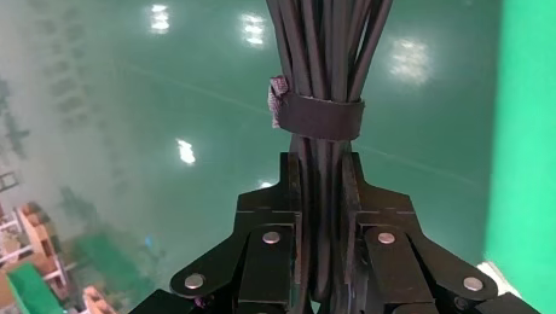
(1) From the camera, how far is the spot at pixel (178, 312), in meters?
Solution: approximately 0.10 m
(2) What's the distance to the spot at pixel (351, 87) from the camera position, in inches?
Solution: approximately 6 in
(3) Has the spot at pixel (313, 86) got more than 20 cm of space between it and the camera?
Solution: no
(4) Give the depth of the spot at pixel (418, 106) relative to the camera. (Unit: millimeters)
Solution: approximately 507 mm
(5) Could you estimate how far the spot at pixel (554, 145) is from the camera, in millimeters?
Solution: approximately 423 mm
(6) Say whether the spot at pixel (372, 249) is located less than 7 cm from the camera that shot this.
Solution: no
